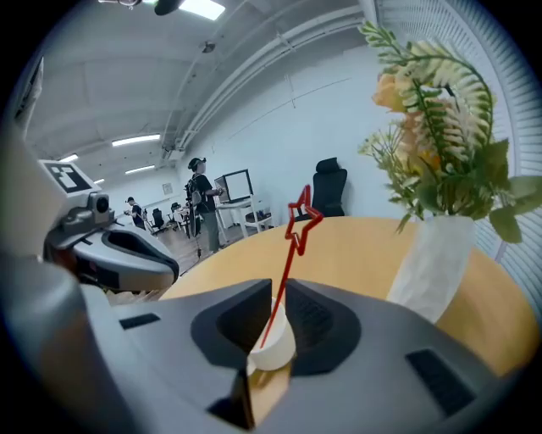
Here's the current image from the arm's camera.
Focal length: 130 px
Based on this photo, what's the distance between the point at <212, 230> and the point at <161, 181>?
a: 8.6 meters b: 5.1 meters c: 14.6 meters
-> b
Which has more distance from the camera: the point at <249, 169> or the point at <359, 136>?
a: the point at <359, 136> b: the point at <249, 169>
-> b
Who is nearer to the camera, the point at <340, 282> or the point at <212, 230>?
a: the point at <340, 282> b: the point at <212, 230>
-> a
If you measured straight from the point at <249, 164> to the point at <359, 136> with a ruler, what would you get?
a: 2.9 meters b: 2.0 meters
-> b
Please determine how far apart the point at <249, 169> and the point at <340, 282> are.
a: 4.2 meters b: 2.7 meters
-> b
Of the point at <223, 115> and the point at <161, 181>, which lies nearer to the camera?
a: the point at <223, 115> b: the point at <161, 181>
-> a
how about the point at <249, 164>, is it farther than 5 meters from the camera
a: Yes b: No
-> b
